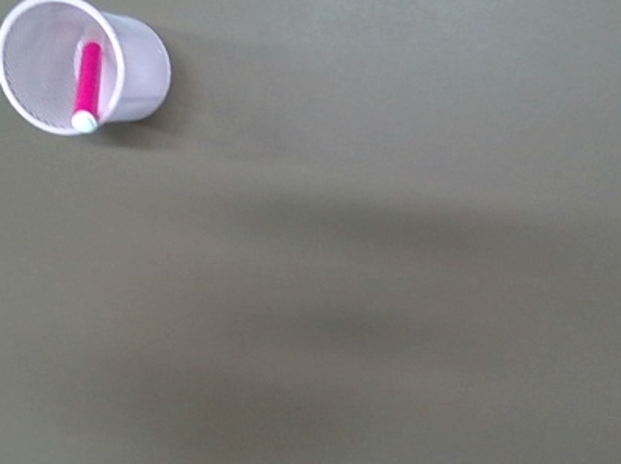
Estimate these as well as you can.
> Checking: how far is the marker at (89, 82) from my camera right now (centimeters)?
about 42.9 centimetres
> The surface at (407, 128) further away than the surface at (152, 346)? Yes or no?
no
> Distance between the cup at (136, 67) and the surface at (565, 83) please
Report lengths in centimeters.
about 31.9 centimetres
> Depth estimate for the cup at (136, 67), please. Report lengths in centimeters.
about 44.1 centimetres
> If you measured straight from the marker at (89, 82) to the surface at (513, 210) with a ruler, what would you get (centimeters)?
about 33.5 centimetres
